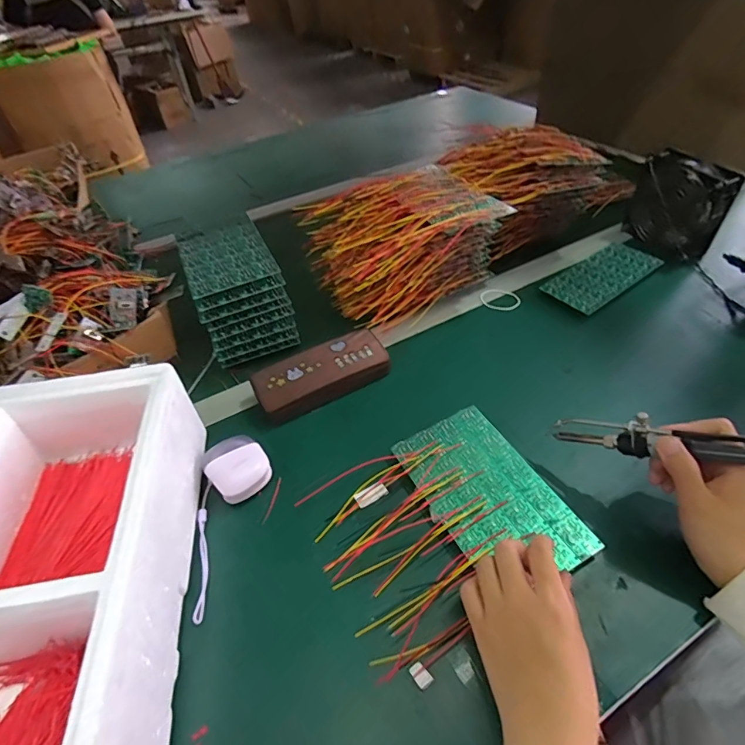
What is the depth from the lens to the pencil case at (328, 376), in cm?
51.3
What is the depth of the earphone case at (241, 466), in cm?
44.1
